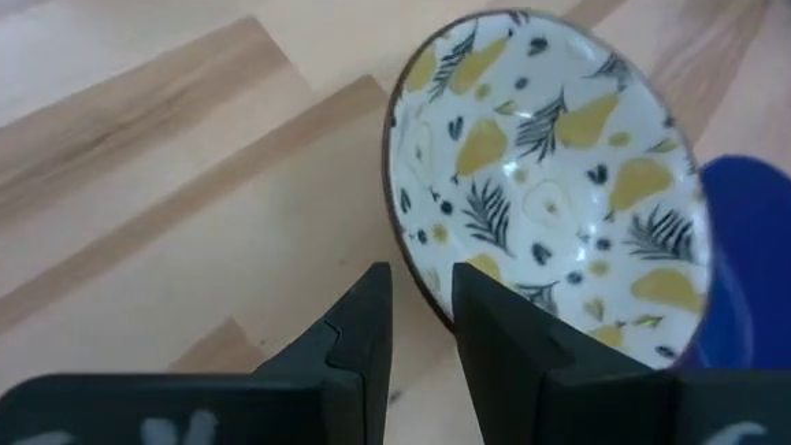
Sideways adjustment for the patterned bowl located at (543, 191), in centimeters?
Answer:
right: 5.4
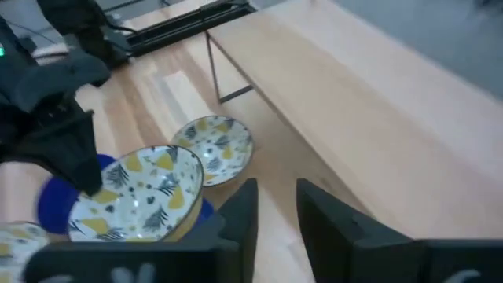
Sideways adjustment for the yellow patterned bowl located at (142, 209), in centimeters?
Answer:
left: 11.6
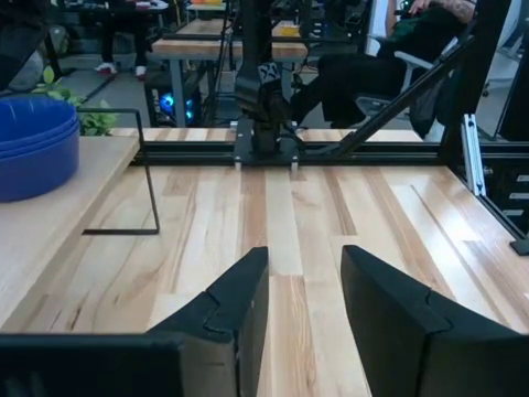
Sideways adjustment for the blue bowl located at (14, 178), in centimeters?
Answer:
left: 22.9
